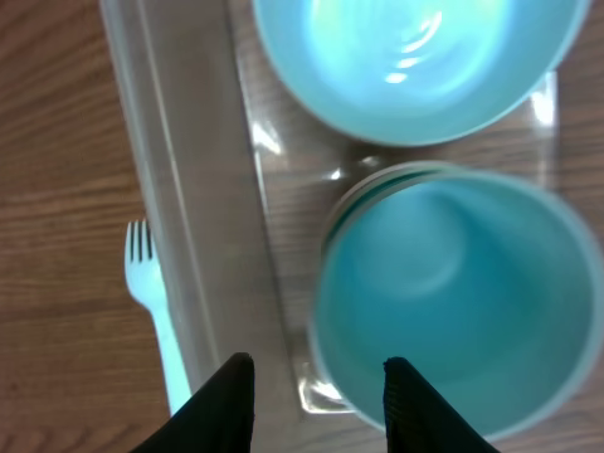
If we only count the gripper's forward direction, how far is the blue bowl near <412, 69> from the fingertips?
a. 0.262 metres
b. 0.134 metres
b
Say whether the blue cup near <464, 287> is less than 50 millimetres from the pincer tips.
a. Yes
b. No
b
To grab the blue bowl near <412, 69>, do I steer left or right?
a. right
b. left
a
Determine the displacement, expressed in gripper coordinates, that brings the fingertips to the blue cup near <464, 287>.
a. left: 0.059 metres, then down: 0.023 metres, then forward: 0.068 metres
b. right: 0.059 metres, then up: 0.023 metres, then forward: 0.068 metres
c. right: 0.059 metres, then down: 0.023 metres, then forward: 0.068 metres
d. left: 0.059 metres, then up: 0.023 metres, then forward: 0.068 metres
c
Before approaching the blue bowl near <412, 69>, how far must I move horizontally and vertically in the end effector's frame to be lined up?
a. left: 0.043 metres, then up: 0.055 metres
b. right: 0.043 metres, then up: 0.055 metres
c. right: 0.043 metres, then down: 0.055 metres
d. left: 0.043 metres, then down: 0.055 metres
b
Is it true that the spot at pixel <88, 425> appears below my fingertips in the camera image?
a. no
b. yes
b
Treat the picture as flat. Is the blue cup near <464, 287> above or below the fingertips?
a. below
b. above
b
